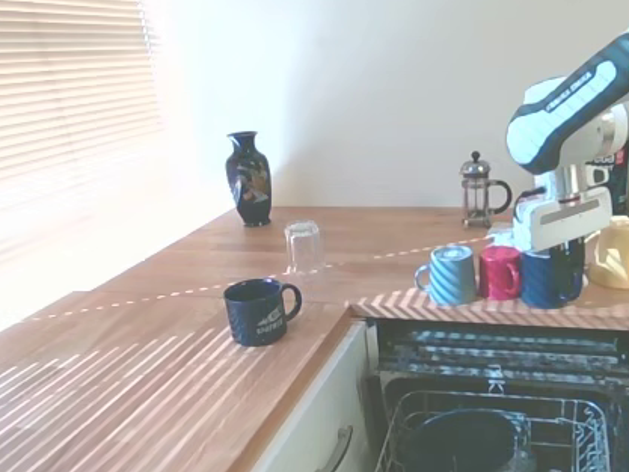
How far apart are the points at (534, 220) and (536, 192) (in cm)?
4.8
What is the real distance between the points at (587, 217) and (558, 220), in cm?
6.5
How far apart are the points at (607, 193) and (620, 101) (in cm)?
31.6
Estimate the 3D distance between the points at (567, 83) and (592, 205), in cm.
30.6
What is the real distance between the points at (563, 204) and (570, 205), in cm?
2.6
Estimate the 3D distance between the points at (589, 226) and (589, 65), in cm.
34.5
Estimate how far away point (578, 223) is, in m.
0.985
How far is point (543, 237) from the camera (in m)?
0.950
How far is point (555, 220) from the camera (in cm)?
95.9
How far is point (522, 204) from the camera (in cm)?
93.9
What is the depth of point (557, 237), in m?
0.964
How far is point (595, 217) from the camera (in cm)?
100.3
